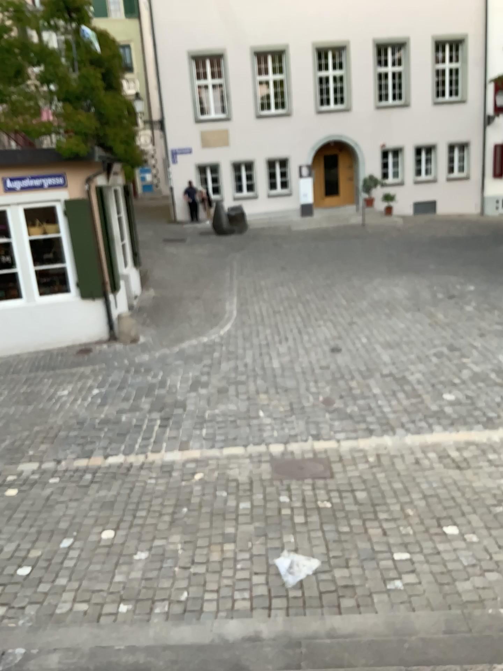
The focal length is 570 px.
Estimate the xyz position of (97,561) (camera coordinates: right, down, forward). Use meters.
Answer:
(-1.13, 1.65, 4.10)

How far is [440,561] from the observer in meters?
3.88

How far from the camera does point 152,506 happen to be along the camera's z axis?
4738 mm

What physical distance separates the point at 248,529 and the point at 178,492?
0.82 meters

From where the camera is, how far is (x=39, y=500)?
490 centimetres

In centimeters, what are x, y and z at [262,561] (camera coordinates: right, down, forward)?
(7, 160, 398)

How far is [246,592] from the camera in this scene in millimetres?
3674

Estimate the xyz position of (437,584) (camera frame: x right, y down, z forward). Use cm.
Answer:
(119, 162, 365)

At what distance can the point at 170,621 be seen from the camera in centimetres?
338

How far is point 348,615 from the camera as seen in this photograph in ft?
10.9

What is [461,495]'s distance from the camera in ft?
14.9

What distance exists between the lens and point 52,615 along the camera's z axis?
3.50 m

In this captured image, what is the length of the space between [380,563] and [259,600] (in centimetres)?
89

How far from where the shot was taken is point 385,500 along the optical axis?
180 inches
